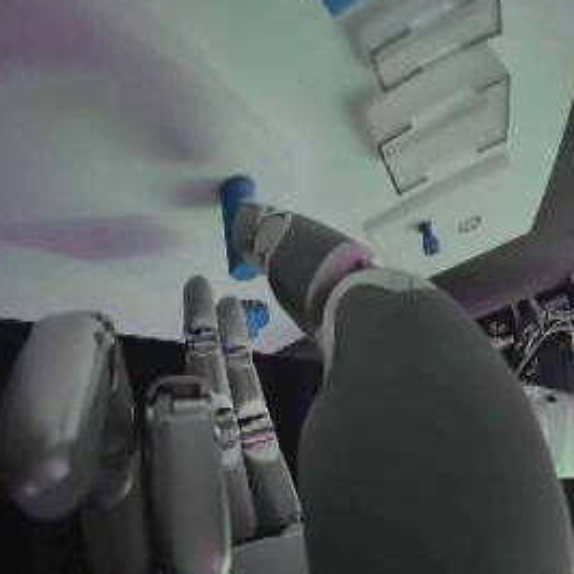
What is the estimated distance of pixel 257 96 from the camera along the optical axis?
11.8 cm

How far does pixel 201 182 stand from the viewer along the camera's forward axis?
0.147 metres

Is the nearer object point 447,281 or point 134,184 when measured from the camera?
point 134,184

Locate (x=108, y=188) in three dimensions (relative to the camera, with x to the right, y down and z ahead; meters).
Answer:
(-0.086, -0.042, 0.129)

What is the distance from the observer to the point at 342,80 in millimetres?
119

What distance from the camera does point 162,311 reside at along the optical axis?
244mm

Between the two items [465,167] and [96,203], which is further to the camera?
[465,167]

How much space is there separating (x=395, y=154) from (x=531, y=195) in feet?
0.622

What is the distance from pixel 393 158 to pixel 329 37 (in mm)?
56

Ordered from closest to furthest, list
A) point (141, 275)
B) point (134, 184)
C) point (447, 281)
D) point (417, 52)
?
point (417, 52) < point (134, 184) < point (141, 275) < point (447, 281)

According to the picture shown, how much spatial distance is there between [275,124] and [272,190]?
0.039 m

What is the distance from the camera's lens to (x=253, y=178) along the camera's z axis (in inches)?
6.13

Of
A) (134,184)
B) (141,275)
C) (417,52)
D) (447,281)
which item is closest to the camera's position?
(417,52)

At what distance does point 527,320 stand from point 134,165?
1.700 m

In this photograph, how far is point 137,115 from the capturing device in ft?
0.352

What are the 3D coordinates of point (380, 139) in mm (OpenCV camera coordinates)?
(42, -56, 128)

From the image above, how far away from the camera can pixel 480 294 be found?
44.9 centimetres

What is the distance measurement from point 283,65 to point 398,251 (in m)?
0.174

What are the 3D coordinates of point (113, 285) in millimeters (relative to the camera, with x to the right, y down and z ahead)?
(-125, -5, 192)

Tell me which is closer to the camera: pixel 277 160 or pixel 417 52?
pixel 417 52

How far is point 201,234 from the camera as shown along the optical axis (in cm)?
17.9

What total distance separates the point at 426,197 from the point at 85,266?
9.01 inches

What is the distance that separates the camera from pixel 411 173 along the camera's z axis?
146 mm
